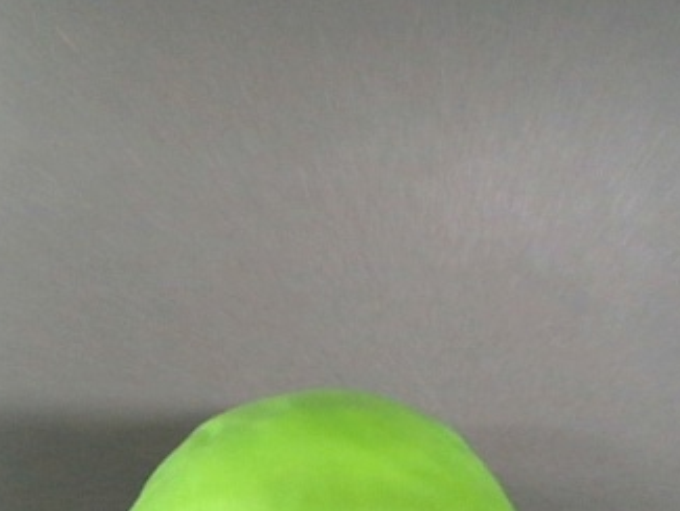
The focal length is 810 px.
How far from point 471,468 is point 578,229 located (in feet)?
0.34

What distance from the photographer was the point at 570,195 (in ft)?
0.72

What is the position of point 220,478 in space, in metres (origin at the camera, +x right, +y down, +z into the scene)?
(-0.019, 0.035, 0.125)

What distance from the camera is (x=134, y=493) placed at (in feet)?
0.71

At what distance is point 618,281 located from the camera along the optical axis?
0.22 metres

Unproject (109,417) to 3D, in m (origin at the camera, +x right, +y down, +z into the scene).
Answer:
(-0.062, 0.044, 0.217)

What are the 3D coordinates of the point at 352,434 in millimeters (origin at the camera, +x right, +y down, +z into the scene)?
(2, 29, 131)

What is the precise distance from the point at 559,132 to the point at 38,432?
6.39 inches

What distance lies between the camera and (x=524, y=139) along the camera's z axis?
0.22 metres

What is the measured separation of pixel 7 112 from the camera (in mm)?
222

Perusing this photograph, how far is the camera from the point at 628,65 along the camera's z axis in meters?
0.22

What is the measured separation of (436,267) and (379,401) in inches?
3.12

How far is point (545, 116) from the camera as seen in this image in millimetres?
222

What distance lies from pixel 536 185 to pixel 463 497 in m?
0.12

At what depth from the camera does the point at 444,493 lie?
12.5 centimetres

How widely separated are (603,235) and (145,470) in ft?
0.46

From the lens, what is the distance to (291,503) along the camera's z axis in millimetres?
120
